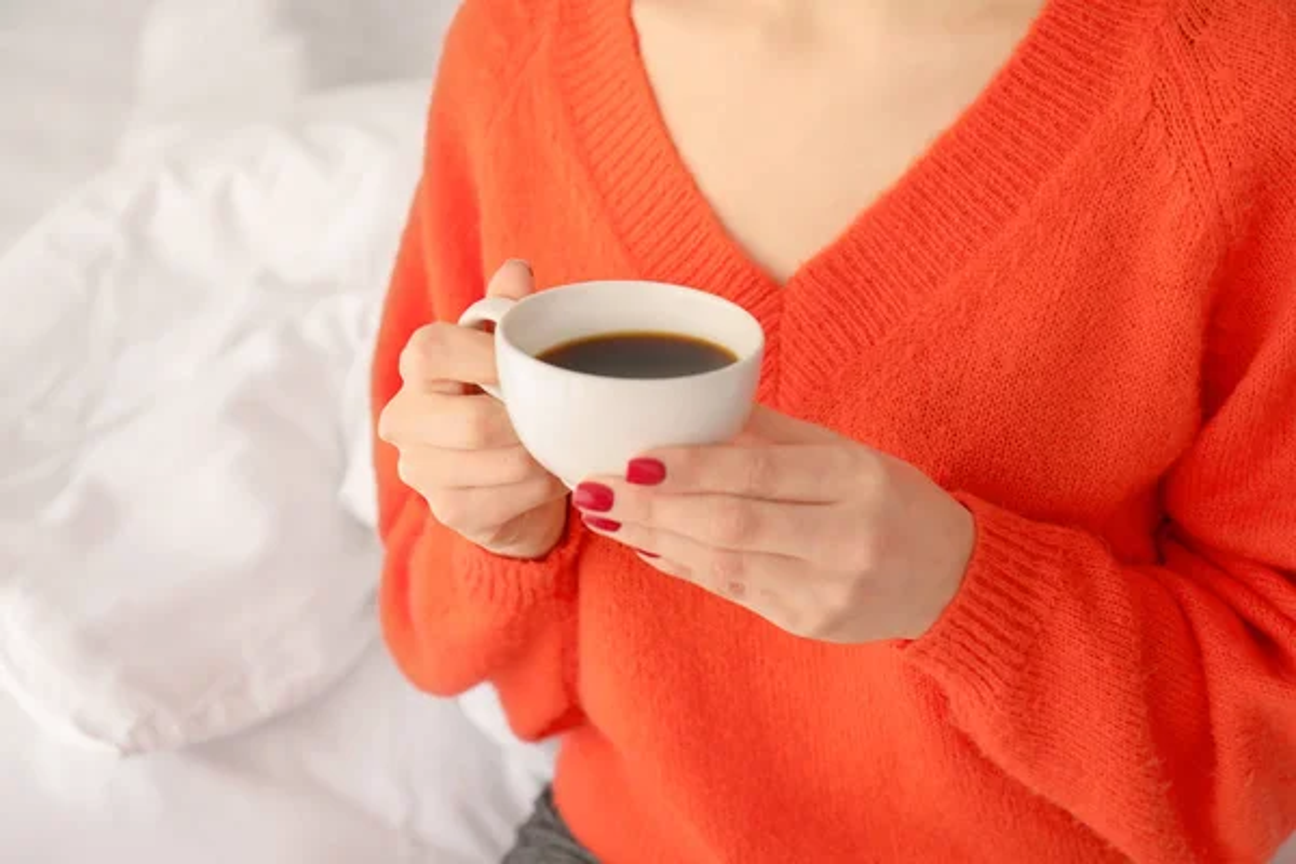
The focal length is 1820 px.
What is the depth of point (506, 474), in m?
0.80
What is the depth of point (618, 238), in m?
0.96
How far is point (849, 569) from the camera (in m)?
0.76
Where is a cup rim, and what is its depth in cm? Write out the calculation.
Location: (651, 286)
Edges: (497, 325), (763, 340)
Size in the image = √((763 − 497)² + (340 − 325)²) = 266 px
True size ≈ 10.2 cm
Depth = focal length × true size / size in the image = 1820 × 10.2 / 266 = 69.8 cm
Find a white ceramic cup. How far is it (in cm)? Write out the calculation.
Location: (616, 405)
Edges: (500, 374), (759, 374)
Size in the image = 759 − 500 = 259 px
True size ≈ 10.0 cm
Depth = focal length × true size / size in the image = 1820 × 10.0 / 259 = 70.3 cm
